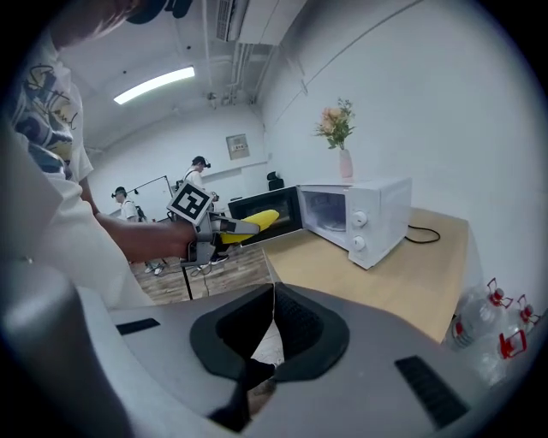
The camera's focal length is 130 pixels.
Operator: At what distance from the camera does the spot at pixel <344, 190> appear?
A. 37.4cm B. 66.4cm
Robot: A
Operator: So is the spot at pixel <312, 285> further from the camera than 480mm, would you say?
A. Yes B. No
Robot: B
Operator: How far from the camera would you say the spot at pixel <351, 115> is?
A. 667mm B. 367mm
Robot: B
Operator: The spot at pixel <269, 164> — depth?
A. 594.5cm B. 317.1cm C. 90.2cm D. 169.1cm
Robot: B
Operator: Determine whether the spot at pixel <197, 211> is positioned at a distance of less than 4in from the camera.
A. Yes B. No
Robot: B
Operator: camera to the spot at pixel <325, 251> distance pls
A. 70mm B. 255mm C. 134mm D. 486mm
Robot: D
